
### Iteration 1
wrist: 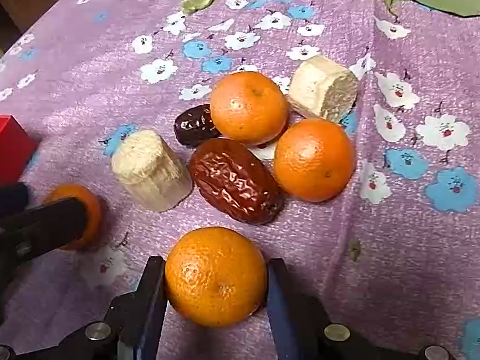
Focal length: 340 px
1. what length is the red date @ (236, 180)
45 millimetres
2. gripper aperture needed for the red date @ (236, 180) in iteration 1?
27 millimetres

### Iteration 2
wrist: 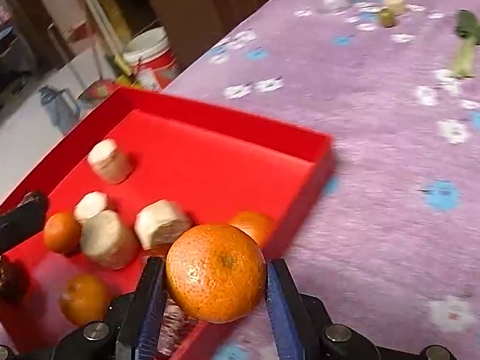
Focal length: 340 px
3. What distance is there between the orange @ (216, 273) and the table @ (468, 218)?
173 millimetres
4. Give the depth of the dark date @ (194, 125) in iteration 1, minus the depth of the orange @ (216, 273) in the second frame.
64 millimetres
